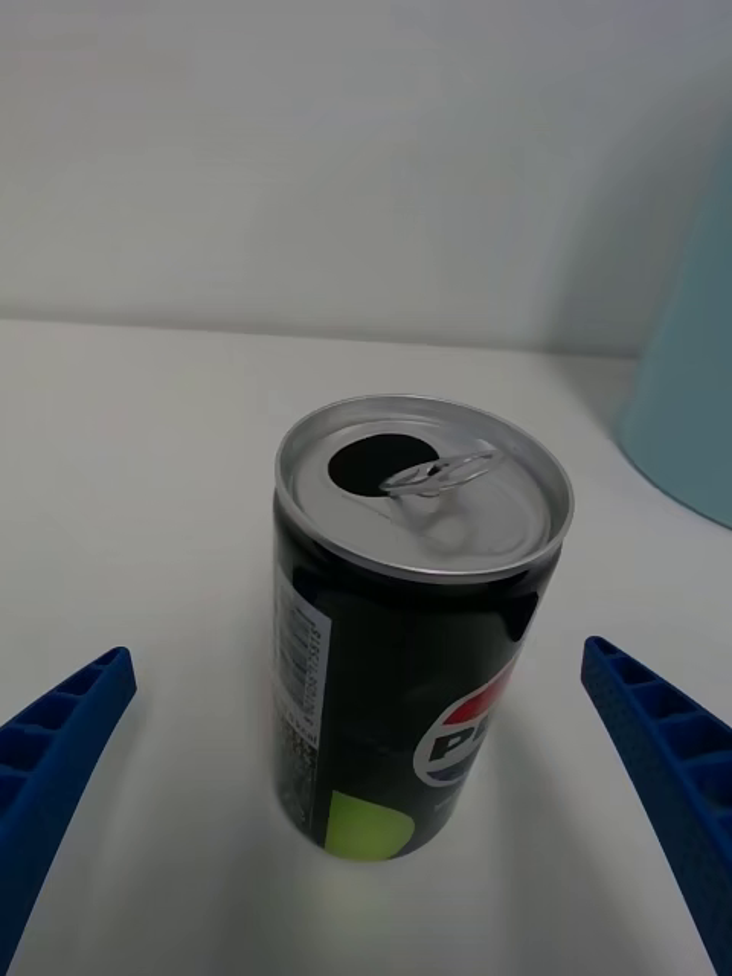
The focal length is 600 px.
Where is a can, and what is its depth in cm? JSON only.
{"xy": [407, 571], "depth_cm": 9.0}
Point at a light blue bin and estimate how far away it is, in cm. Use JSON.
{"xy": [679, 418], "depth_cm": 27.1}
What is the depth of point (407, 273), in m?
0.377
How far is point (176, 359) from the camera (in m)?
0.360
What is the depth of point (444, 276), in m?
0.379
